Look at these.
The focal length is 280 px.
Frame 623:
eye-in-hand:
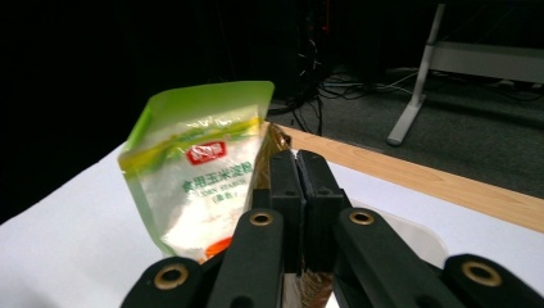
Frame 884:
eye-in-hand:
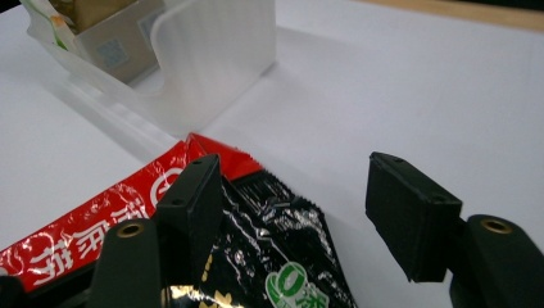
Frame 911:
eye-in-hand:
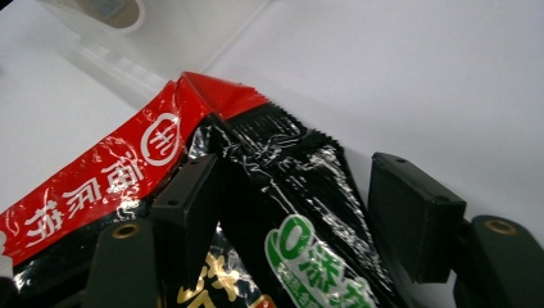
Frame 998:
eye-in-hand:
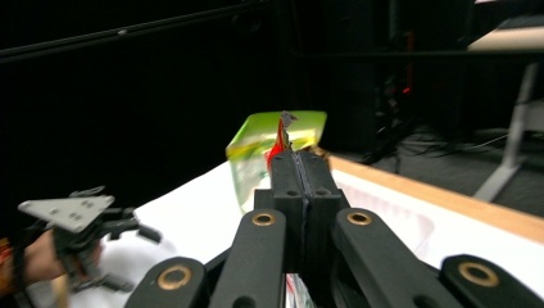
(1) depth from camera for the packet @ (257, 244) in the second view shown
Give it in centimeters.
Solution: ~12.6 centimeters.
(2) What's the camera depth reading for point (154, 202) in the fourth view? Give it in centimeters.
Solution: ~61.3 centimeters.
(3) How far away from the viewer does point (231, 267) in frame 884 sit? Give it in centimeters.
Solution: ~12.5 centimeters.
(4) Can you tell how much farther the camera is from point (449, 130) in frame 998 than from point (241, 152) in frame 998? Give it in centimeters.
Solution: ~125.3 centimeters.
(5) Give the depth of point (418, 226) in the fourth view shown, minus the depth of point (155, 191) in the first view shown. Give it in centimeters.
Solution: 8.4 centimeters.
